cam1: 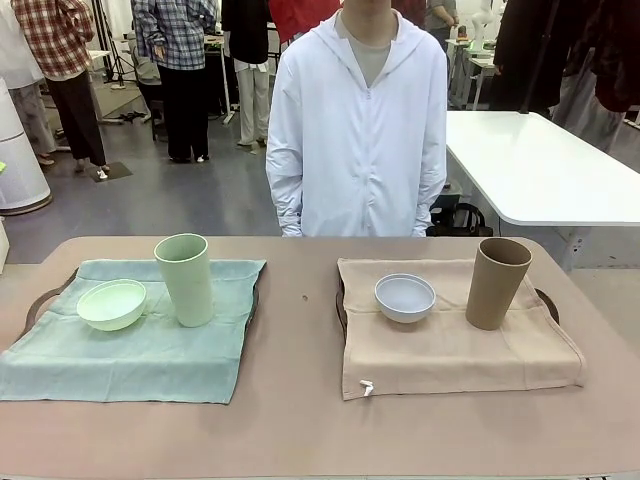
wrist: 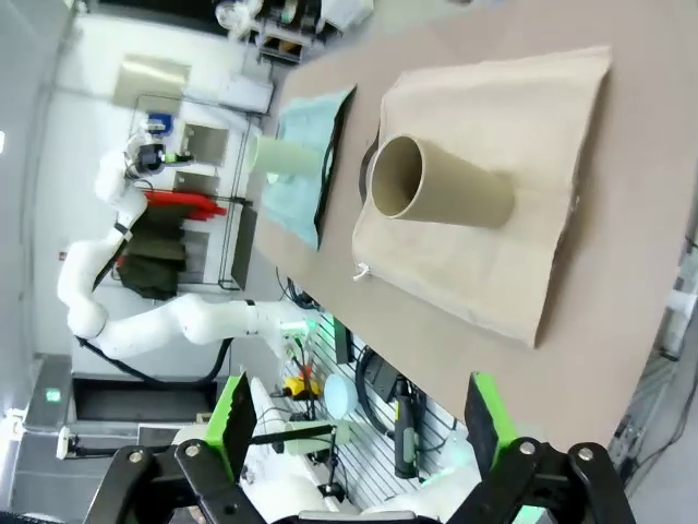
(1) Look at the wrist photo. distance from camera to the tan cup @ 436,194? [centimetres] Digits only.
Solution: 36.8
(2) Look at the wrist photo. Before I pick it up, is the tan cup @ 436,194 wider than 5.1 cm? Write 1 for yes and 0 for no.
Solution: 1
